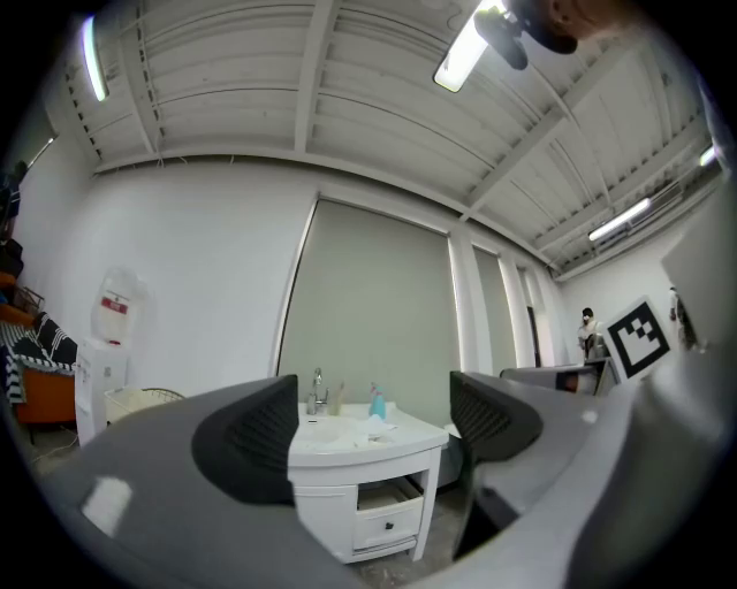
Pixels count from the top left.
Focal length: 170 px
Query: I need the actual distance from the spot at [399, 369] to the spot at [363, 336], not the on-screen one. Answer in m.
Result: 0.38
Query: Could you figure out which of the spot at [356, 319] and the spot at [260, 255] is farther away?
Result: spot at [356, 319]
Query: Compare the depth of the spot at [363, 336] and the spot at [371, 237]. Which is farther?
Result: spot at [371, 237]
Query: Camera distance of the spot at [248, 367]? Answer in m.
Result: 0.80
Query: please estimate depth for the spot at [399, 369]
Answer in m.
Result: 1.25
